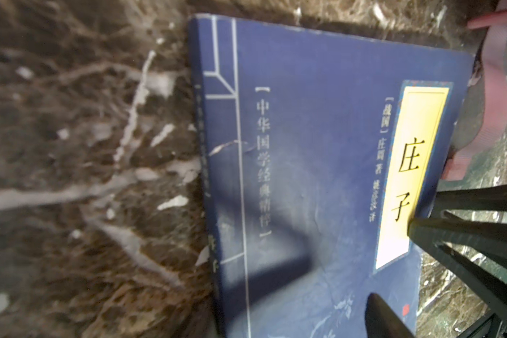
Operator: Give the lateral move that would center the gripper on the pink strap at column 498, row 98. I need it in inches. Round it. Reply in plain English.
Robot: Taken left-right from the claw, the pink strap at column 498, row 98 is located 5 in right.
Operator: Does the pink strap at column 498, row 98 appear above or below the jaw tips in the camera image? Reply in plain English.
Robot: The pink strap at column 498, row 98 appears above the jaw tips in the camera image.
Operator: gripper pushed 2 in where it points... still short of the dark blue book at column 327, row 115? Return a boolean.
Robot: False
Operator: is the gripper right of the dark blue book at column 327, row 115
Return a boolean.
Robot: False
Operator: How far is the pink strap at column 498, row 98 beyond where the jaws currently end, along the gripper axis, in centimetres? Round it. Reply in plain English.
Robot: Looking down the gripper's axis, the fingertips are behind the pink strap at column 498, row 98 by 9 cm.
